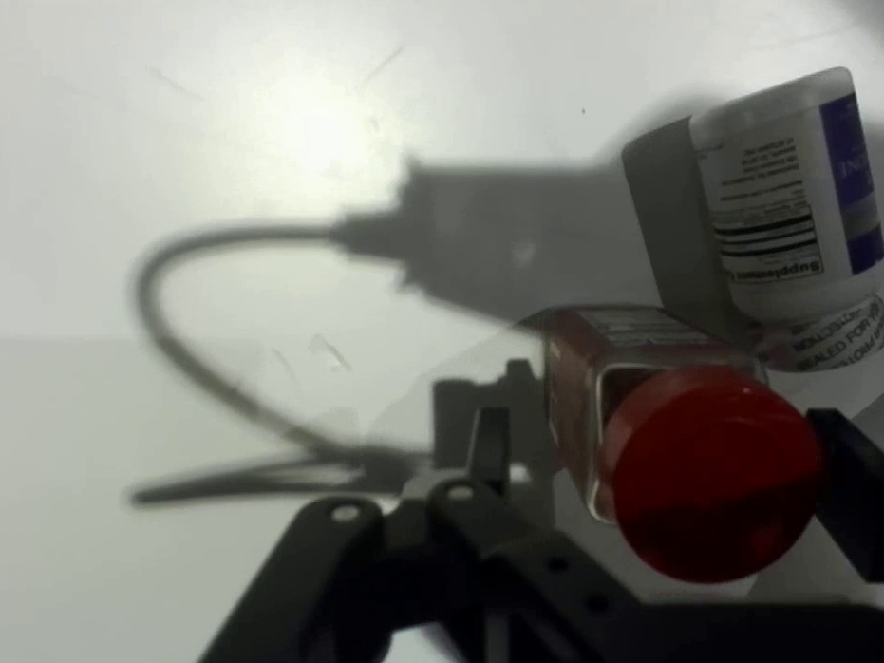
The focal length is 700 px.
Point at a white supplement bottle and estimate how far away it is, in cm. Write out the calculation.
Position in the image: (781, 158)
Edges: (768, 89), (824, 368)
Apparent size = √((824 − 768)² + (368 − 89)²) = 285 px
Real size ≈ 8.5 cm
Distance from the camera = focal length × real size ÷ apparent size = 700 × 8.5 ÷ 285 = 20.9 cm
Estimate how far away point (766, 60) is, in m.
0.229
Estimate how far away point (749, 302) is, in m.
0.217
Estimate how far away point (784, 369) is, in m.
0.222
